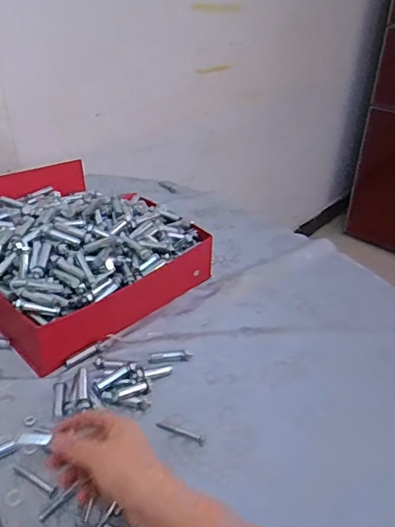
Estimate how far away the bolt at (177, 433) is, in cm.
53.5
